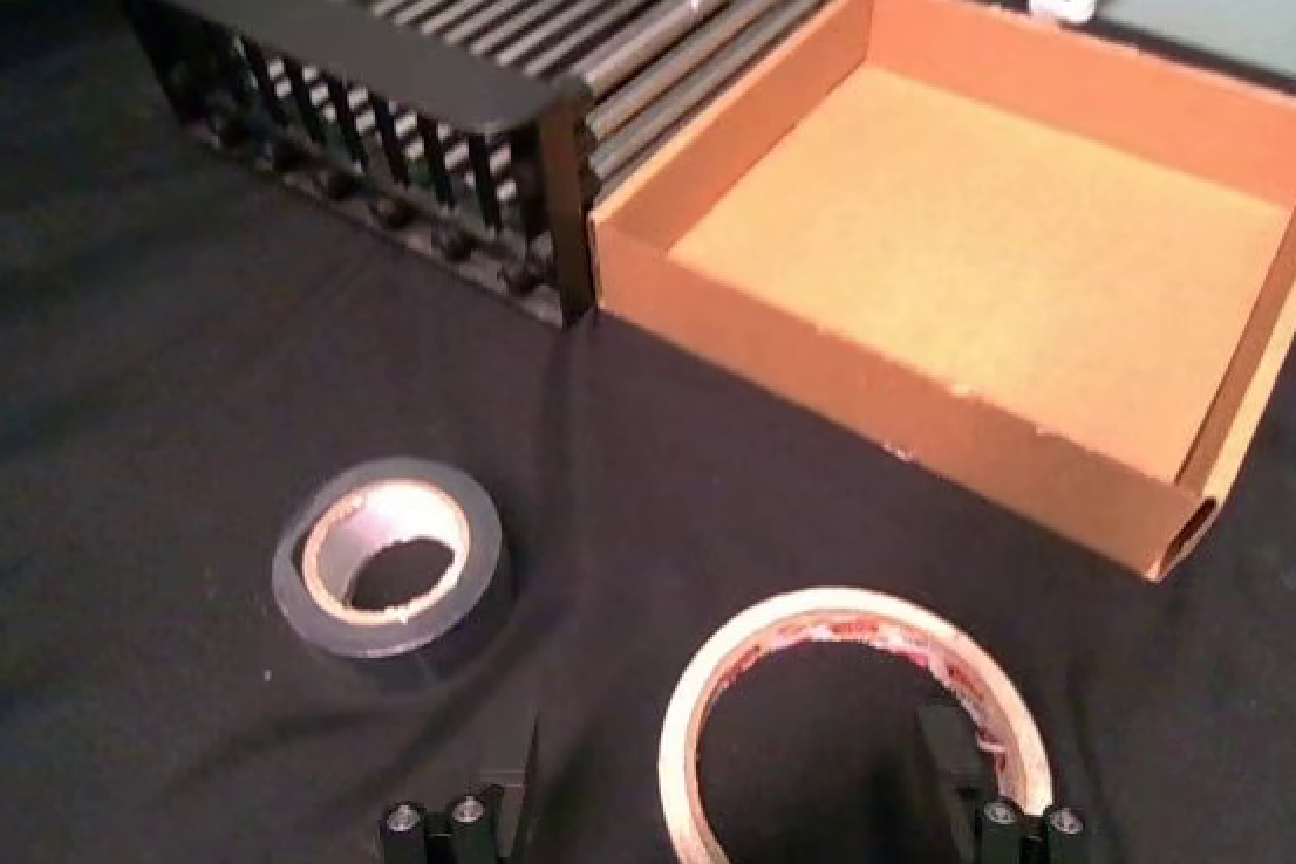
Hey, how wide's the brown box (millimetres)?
198

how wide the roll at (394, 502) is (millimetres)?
57

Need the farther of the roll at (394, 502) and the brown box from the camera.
brown box

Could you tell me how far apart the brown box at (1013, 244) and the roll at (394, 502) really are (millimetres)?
235

